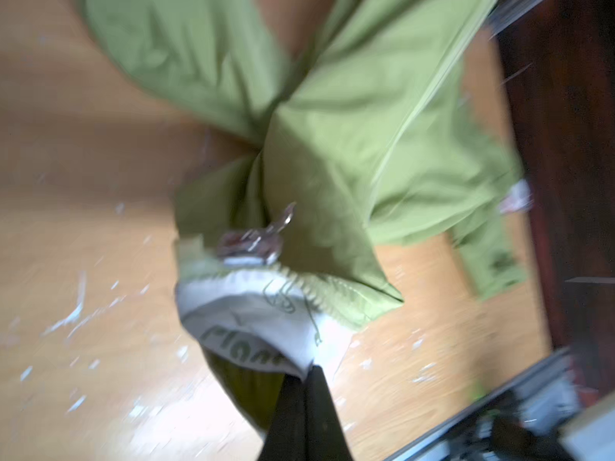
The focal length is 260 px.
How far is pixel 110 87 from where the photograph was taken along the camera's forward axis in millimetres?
264

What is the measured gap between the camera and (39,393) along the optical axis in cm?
21.2

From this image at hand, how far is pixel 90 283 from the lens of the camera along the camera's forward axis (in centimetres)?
23.7

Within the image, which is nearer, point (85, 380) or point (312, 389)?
point (312, 389)

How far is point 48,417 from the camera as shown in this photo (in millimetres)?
213

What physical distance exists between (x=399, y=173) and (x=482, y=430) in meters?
0.41

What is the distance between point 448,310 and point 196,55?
1.630 ft

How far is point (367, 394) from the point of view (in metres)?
0.35

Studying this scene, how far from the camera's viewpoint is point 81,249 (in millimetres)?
237

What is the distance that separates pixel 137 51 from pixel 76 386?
0.30 m

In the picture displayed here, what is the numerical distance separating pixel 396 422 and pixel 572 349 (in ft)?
1.64

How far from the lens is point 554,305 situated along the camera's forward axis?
0.59 metres

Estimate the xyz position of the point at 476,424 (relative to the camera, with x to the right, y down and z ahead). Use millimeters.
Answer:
(274, 297, 423)

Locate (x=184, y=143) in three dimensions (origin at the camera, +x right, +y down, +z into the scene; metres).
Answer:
(-0.138, -0.090, 0.289)

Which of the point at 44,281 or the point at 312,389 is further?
the point at 44,281

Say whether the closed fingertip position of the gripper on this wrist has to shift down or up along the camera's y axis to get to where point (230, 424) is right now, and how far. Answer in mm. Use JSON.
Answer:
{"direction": "down", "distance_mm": 143}

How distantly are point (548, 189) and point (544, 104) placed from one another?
0.569ft

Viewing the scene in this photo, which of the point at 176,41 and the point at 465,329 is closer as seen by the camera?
the point at 176,41

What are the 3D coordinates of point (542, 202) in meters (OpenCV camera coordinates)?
(0.528, -0.059, 0.596)

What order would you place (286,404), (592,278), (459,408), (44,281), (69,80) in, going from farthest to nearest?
(592,278)
(459,408)
(69,80)
(44,281)
(286,404)

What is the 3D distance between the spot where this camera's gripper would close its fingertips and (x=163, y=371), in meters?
0.23

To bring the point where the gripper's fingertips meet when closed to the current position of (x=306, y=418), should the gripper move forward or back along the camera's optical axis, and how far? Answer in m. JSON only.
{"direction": "back", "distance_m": 0.023}

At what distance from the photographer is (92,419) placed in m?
0.23

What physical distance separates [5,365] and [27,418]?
45 mm

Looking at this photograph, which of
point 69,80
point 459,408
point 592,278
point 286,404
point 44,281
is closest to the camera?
point 286,404

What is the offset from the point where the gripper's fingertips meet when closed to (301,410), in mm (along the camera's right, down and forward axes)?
(1, -6, -22)

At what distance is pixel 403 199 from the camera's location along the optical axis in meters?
0.37
